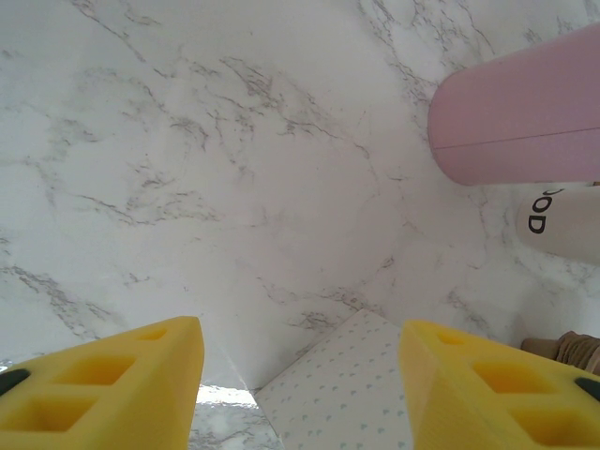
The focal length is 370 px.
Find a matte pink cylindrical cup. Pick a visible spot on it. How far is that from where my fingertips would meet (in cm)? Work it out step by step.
Where the fingertips would meet: pixel (302, 338), depth ≈ 9.5 cm
Matte pink cylindrical cup: pixel (516, 117), depth ≈ 24.7 cm
Forward = object depth − fingertip depth = 24.7 − 9.5 = 15.2 cm
Right of the fingertips ≈ 14.8 cm
Down from the fingertips ≈ -10.2 cm
Straight-line distance = √(forward² + right² + down²) = √(15.2² + 14.8² + (-10.2)²) = 23.5 cm
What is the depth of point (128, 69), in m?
0.219
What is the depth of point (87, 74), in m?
0.211
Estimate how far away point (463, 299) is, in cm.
35.6
